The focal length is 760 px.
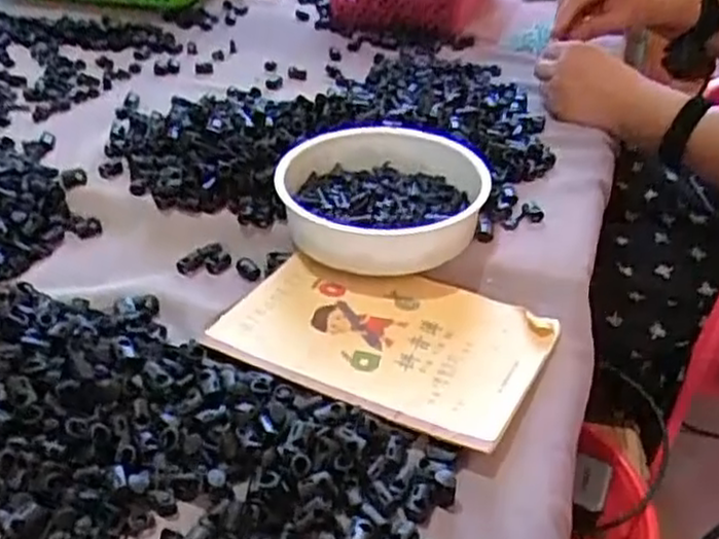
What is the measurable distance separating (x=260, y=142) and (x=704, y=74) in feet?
2.212

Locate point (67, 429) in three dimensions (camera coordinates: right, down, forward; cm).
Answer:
(-16.4, 9.0, 42.6)

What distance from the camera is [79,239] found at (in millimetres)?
628

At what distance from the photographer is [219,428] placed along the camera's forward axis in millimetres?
433

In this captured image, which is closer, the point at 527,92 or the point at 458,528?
the point at 458,528

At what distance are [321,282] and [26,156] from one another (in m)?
0.309

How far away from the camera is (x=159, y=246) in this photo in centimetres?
62.1

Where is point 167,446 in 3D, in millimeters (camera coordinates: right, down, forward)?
(-109, 101, 427)

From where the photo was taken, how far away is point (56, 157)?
2.300 ft

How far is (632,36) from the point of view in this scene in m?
0.916

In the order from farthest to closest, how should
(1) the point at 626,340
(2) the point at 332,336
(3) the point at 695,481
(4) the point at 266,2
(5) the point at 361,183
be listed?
(3) the point at 695,481, (4) the point at 266,2, (1) the point at 626,340, (5) the point at 361,183, (2) the point at 332,336

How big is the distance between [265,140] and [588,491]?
1.345 ft

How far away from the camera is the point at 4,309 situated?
0.485m

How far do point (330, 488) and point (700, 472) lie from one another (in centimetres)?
141.2

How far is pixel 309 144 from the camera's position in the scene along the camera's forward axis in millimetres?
635

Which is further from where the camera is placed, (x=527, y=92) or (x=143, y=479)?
(x=527, y=92)

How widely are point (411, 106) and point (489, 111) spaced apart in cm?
8.6

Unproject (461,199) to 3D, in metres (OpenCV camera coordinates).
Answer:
(0.084, -0.057, 0.626)

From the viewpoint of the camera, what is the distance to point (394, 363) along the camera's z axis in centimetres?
49.4

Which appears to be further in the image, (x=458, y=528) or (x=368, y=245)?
(x=368, y=245)

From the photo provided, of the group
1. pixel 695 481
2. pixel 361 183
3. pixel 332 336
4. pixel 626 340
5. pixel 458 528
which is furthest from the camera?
pixel 695 481

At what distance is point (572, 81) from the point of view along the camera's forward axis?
805mm

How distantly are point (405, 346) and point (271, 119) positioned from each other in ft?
0.895
